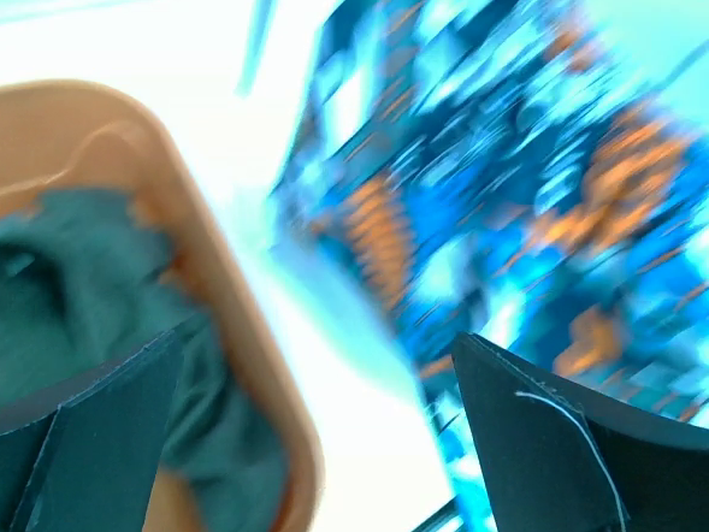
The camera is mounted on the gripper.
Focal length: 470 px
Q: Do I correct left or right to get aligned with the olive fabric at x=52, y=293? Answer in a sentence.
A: The side of the gripper that the olive fabric at x=52, y=293 is on is the left.
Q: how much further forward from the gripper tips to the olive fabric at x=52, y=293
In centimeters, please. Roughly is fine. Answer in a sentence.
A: Depth-wise, along the approach, the olive fabric at x=52, y=293 lies in front of the fingers by 9 cm.
